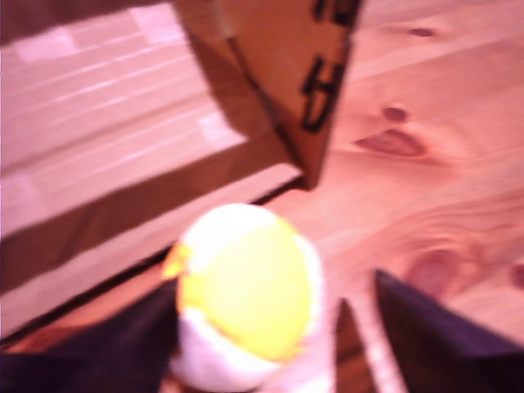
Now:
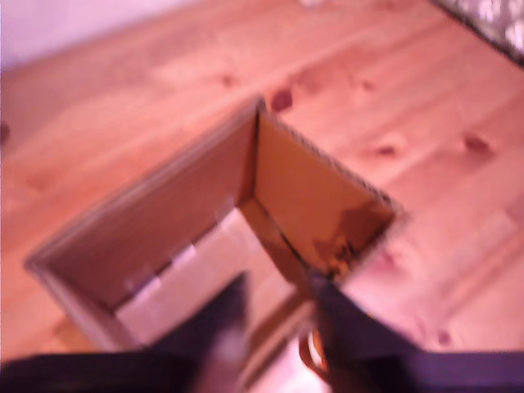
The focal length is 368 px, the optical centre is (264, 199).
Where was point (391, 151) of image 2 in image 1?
[429, 34]
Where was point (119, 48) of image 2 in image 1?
out of view
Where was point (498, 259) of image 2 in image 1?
out of view
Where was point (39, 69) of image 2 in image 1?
out of view
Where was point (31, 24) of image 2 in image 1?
out of view
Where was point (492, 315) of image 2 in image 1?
out of view
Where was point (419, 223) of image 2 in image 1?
[472, 112]
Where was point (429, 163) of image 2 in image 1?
[487, 52]
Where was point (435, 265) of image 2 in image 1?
[500, 167]
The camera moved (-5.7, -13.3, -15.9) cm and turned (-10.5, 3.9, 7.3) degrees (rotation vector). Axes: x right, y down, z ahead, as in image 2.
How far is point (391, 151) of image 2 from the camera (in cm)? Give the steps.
Match in image 1: (429, 34)
Lens distortion: small
Corrected for the turn = (429, 34) rotated by (10.5, -3.9, -7.3) degrees = (388, -70)
Parallax in y = -70 − 151 = -221 px
Pixels from centre = -70 − 199 = -269 px
Depth = (focal length × move down − pixels from centre × move ahead) / parallax = (368 × (-13.3) − (-269) × (-15.9)) / (-221) = (-4894.4 − 4277.1) / (-221) = -9171.5 / (-221) = 41.5 cm
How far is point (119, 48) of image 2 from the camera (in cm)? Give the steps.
Match in image 1: out of view, so can't triangulate
Depth ≈ 46.0 cm
